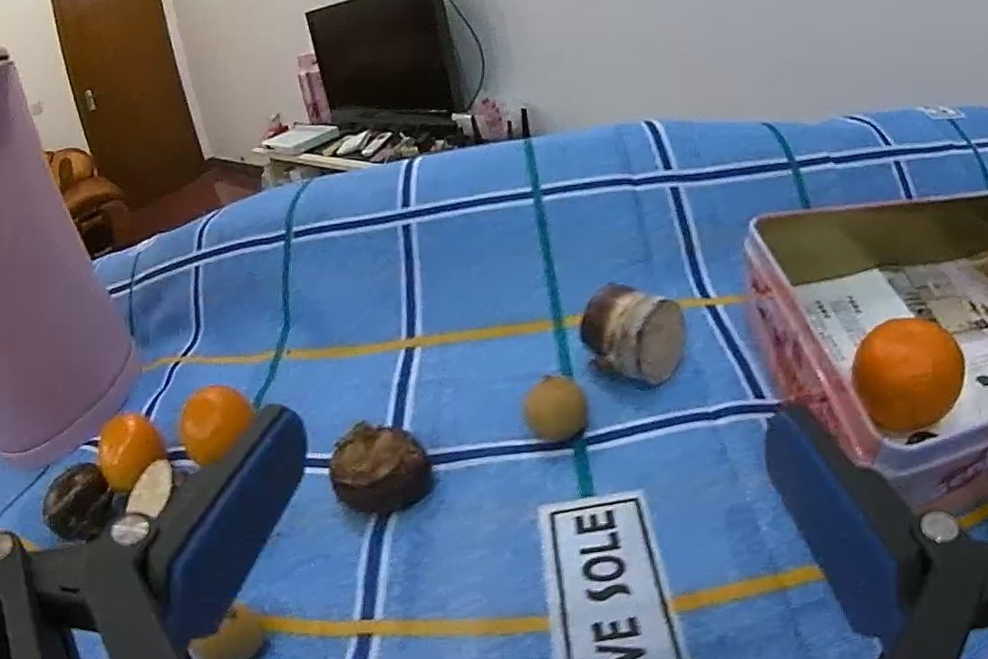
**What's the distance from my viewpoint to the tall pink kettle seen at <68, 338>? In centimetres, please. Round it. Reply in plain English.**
From the viewpoint of this photo, the tall pink kettle seen at <68, 338> is 23 centimetres away.

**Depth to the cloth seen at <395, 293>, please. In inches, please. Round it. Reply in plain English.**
The camera sees the cloth seen at <395, 293> at a depth of 12 inches.

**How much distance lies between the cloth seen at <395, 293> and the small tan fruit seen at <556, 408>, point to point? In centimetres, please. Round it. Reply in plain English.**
The 3D distance between the cloth seen at <395, 293> and the small tan fruit seen at <556, 408> comes to 13 centimetres.

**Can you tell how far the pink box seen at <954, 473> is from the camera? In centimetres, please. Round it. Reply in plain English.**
Looking through the camera, the pink box seen at <954, 473> is about 13 centimetres away.

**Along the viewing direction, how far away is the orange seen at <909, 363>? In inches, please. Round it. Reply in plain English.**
The orange seen at <909, 363> appears at a camera distance of 6 inches.

